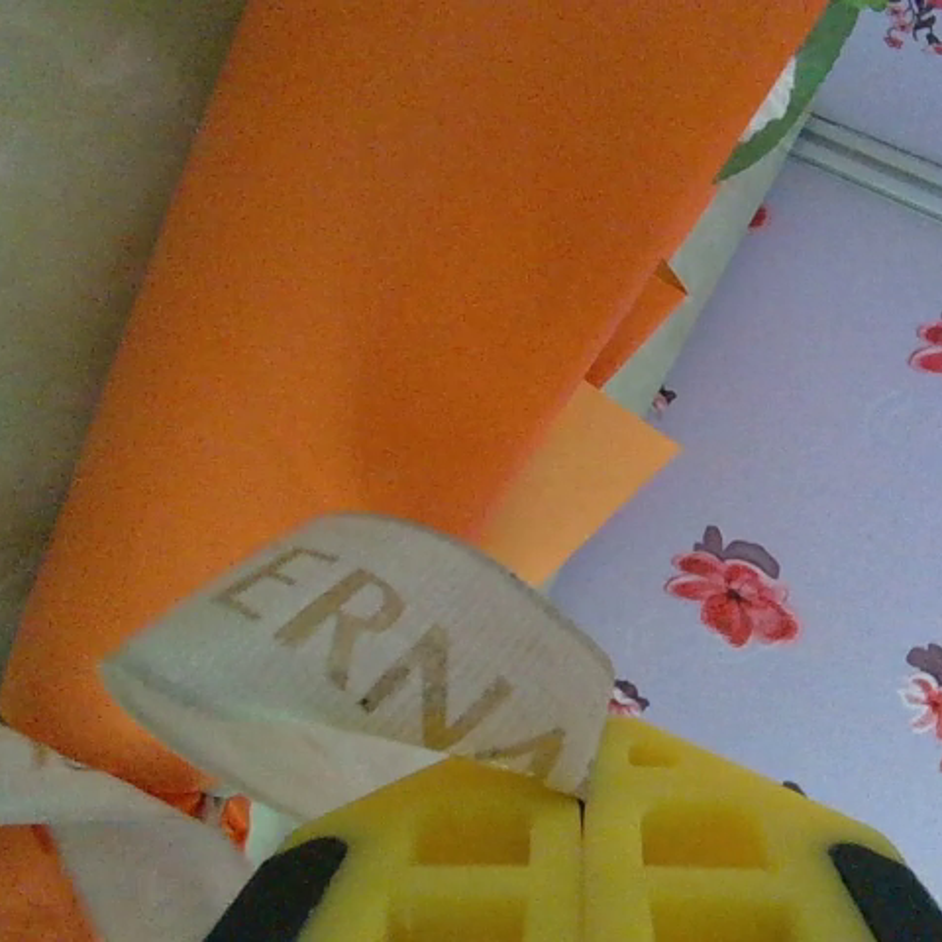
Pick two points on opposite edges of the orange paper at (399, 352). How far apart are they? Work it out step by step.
Real size ≈ 6.8 cm
Edges: (169, 213), (541, 438)
Size in pixels = sqrt((541 - 169)^2 + (438 - 213)^2) = 435 px
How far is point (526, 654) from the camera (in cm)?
6.7
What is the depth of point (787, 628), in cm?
65.2
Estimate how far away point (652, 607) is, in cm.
67.9
